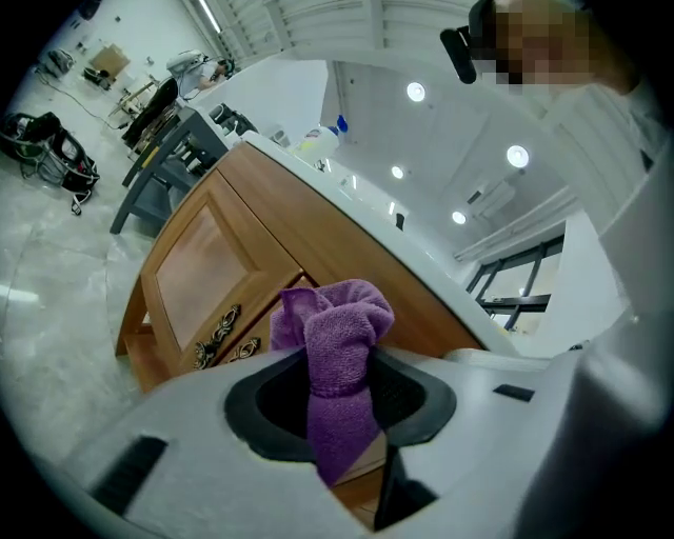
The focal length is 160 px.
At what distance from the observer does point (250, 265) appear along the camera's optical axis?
0.554ft

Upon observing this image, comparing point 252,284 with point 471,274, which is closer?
point 252,284

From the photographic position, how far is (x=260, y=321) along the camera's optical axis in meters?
0.151

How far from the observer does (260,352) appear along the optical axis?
0.143m

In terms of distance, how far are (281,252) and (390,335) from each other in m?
0.136

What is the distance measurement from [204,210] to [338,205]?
0.225 m

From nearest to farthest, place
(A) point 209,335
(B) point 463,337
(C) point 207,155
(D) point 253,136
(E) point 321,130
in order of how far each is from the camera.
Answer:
(B) point 463,337 → (A) point 209,335 → (D) point 253,136 → (E) point 321,130 → (C) point 207,155

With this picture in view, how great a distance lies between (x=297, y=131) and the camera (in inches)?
122.94

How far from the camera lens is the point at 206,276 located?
0.593 ft

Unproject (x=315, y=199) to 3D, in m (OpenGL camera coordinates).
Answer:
(-0.024, 0.075, -0.173)

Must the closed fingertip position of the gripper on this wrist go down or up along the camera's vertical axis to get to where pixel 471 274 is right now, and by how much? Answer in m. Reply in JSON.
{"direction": "down", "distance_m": 0.230}

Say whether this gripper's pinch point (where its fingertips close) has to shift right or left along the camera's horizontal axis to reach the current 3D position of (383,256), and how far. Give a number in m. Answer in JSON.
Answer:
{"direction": "right", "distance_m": 0.037}

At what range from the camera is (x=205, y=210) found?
0.686ft

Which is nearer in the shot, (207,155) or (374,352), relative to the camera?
(374,352)

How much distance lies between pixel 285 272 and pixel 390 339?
0.394 ft

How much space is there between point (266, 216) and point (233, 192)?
0.088m

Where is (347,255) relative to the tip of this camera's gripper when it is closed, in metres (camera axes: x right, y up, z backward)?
(0.002, 0.063, -0.044)

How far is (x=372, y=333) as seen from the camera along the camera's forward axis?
3.64 inches

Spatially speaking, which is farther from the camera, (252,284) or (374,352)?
(252,284)

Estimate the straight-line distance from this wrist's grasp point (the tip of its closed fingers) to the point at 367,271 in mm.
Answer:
65

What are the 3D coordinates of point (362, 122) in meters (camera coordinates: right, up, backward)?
(0.773, 4.226, -3.730)

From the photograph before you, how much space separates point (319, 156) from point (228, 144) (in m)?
0.771

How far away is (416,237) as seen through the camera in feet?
15.335

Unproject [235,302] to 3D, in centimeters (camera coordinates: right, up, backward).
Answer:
(-11.4, -4.2, -15.9)

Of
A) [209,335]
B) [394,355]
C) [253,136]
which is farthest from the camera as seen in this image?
[253,136]

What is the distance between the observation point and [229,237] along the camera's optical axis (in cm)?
18.6

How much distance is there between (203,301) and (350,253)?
0.200 meters
